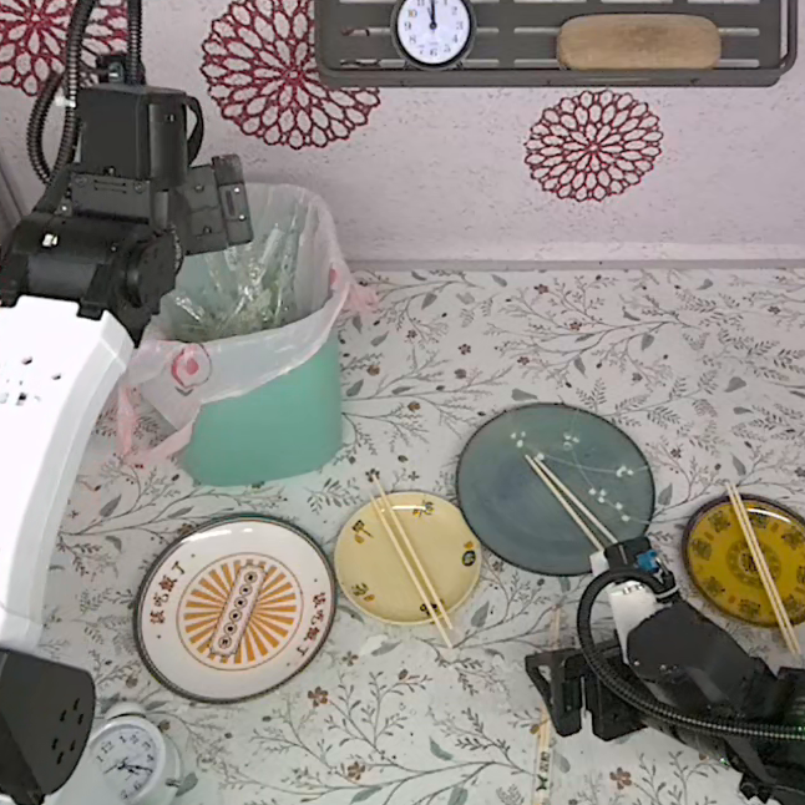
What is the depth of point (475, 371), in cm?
113.1
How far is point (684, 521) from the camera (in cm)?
99.2
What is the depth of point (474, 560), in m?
0.956
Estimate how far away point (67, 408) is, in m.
0.478
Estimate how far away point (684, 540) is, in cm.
97.2
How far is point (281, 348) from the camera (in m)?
0.825
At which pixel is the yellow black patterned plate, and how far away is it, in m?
(719, 563), 0.963 m
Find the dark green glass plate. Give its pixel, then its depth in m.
(509, 510), 0.995 m
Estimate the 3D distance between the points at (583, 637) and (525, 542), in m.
0.318
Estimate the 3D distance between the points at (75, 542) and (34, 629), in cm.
55.8
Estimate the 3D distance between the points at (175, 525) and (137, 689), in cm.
18.0
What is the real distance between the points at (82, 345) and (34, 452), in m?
0.061
